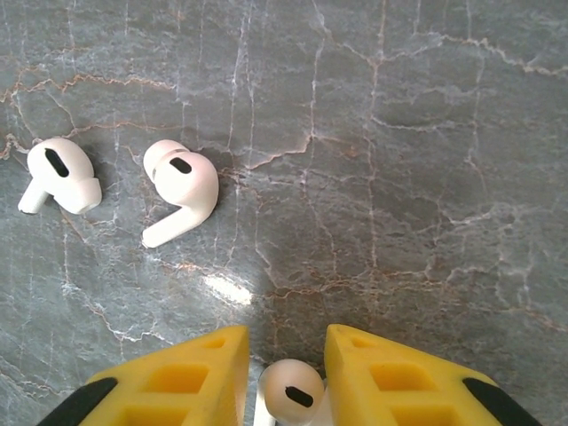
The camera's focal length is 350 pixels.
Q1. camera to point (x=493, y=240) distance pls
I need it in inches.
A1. roughly 3.1 inches

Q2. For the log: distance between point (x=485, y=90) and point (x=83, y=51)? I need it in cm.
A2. roughly 11.1 centimeters

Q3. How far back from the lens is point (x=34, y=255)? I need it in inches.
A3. roughly 4.8 inches

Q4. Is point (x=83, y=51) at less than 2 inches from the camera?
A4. no

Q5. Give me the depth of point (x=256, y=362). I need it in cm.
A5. roughly 10.1 centimeters

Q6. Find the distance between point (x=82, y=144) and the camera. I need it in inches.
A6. roughly 4.3 inches

